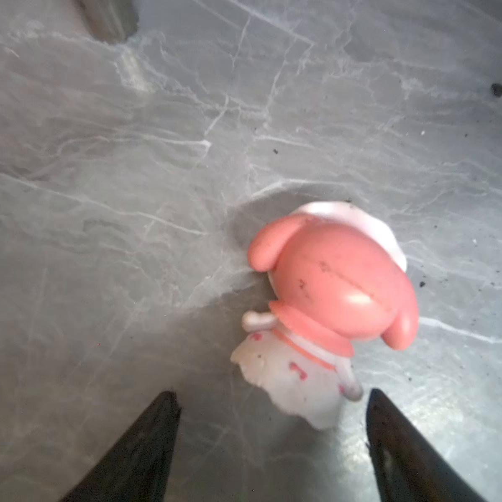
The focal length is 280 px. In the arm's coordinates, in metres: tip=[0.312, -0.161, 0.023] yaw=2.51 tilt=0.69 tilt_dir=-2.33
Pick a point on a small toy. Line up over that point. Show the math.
Small toy: pixel (330, 257)
Where the gripper would land: (265, 397)
Gap right in the image ≈ 0.015 m
Gap up in the image ≈ 0.044 m
Image right, in the arm's axes = (cos(yaw), sin(yaw)) = (cos(2.51), sin(2.51)) = (-0.807, 0.590)
Image up, in the arm's axes = (-sin(yaw), cos(yaw)) = (-0.590, -0.807)
Move = gap right · image right + gap up · image up = 0.015 · (-0.807, 0.590) + 0.044 · (-0.590, -0.807) = (-0.038, -0.027) m
Target = tip + move = (0.312, -0.161) + (-0.038, -0.027) = (0.274, -0.188) m
Distance to move = √((-0.038)² + (-0.027)²) = 0.047 m
Lined up before the move (within 0.02 m)? 0.047 ≥ 0.02, so no
